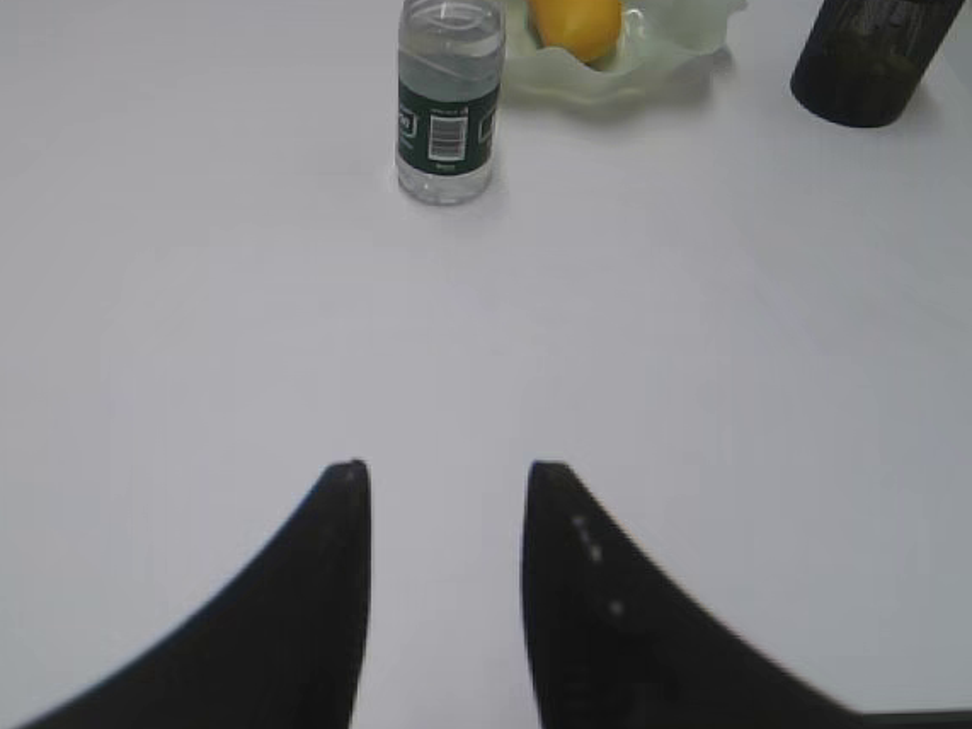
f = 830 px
Distance from the claw tips to the bottle is estimated at 35.5 cm.
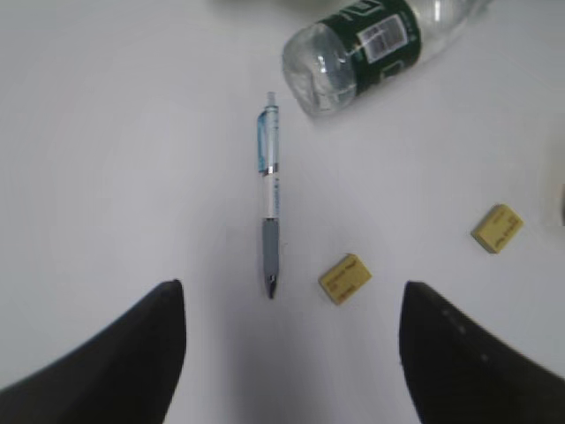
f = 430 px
Distance from the claw tips to the bottle is estimated at 20.4 cm.
